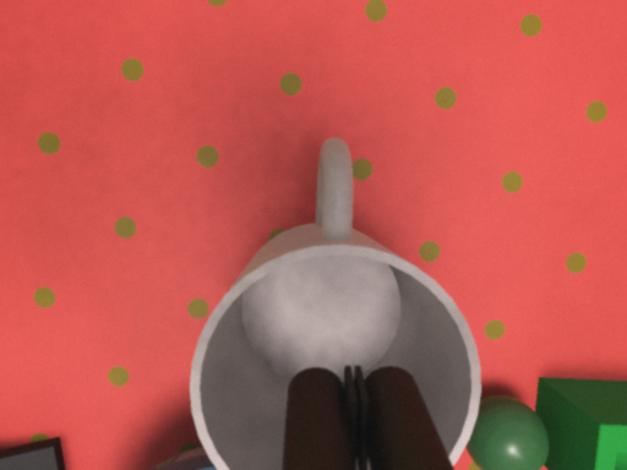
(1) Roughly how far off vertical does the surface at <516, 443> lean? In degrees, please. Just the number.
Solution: 67
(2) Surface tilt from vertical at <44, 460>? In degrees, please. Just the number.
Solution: 77
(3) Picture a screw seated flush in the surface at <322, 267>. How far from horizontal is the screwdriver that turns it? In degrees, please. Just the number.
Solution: 90
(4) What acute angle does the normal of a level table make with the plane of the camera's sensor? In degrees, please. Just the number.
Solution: 85
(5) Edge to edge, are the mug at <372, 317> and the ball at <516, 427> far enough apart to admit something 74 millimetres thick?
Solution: no
